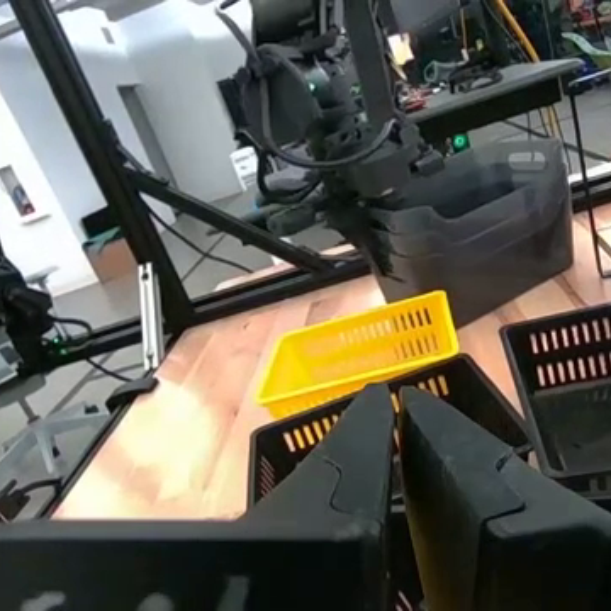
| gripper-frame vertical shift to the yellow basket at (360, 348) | down by 6.1in |
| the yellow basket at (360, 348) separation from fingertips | 15.3in |
